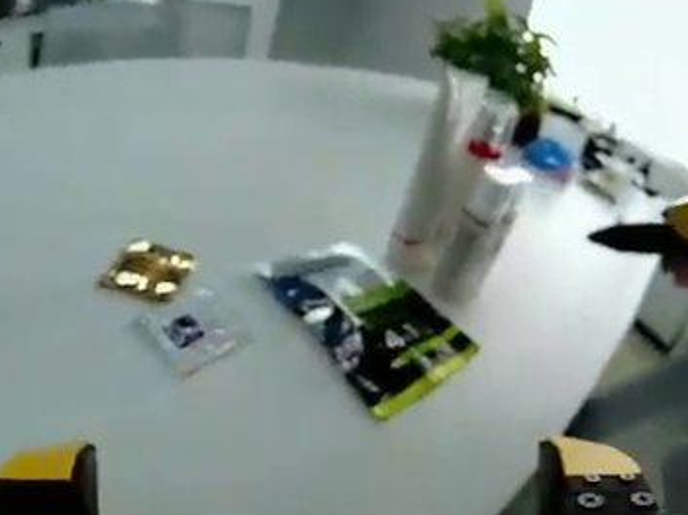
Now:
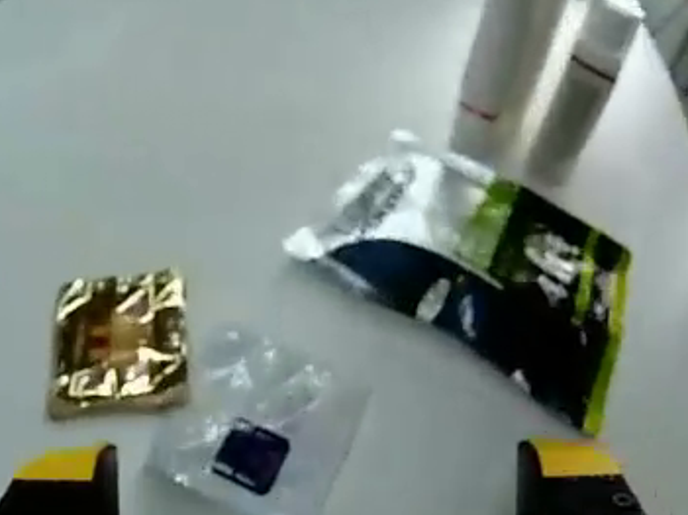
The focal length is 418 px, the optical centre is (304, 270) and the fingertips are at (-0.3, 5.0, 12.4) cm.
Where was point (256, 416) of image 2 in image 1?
[196, 318]
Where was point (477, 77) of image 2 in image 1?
[402, 214]
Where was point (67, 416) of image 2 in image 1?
[110, 287]
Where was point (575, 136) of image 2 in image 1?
[461, 266]
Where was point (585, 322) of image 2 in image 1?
[408, 363]
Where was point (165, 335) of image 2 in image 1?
[177, 277]
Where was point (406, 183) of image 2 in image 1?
[339, 265]
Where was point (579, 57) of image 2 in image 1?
[467, 209]
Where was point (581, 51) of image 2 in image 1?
[469, 206]
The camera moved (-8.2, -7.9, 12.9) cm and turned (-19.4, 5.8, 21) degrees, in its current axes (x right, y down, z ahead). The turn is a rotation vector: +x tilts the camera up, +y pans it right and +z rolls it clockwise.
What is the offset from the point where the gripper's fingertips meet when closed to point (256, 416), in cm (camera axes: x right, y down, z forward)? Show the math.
Match in image 1: (196, 318)
Lens distortion: small
With the camera's turn undone = (196, 318) rotated by (19.4, -5.8, -21) degrees = (149, 222)
Shift in y = 222 - 416 = -194 px
Pixels from centre = 222 - 270 = -48 px
Depth = (focal length * move down - pixels from centre * move ahead) / shift = (418 * (-7.9) - (-48) * 12.9) / (-194) = (-3302.2 - (-619.2)) / (-194) = -2683 / (-194) = 13.8 cm
Right of the camera: about -1.7 cm
Down from the camera: about 5.1 cm
From the fingertips = (right, down, depth) - fingertips = (-1.7, 5.1, 13.8) - (-0.3, 5.0, 12.4) = (-1.4, 0.1, 1.4) cm
Would the fingertips close on that exact spot? maybe
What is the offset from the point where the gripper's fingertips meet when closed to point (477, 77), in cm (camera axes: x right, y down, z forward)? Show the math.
Match in image 1: (402, 214)
Lens distortion: too large to triangulate
Depth by eye: about 18.7 cm
Right of the camera: about 9.0 cm
Down from the camera: about -10.0 cm
From the fingertips = (right, down, depth) - fingertips = (9.0, -10.0, 18.7) - (-0.3, 5.0, 12.4) = (9.3, -15.0, 6.3) cm
Would the fingertips close on that exact spot? no
